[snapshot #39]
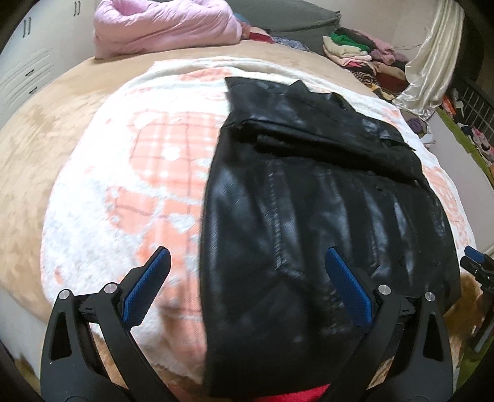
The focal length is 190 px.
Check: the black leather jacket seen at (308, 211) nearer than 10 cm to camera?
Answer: No
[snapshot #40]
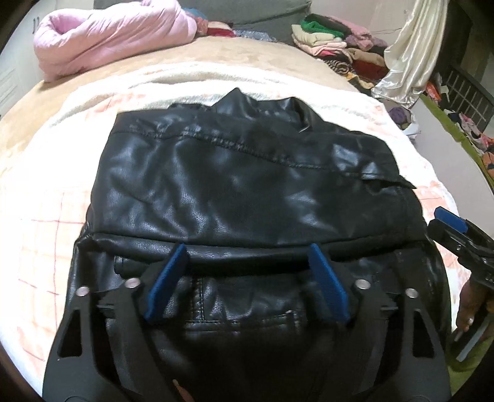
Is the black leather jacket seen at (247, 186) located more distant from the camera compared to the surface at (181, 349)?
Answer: Yes
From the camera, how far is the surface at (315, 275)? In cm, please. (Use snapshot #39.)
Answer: 14.6 cm
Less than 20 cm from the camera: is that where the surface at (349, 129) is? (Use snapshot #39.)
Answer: No
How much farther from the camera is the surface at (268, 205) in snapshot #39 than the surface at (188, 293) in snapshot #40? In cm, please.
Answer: 5.1 cm
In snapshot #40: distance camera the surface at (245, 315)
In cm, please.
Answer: 11.5 cm
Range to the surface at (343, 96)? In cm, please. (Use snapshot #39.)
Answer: 51.6 cm
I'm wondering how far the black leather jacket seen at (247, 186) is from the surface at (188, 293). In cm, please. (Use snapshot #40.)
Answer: 9.6 cm
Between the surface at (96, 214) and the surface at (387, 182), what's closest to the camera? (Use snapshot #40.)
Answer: The surface at (96, 214)
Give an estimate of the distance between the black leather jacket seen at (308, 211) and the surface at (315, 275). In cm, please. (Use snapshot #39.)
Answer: 6.3 cm
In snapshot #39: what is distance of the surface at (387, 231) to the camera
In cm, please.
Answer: 18.5 cm
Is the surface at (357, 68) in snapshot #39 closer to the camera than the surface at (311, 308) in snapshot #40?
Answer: No
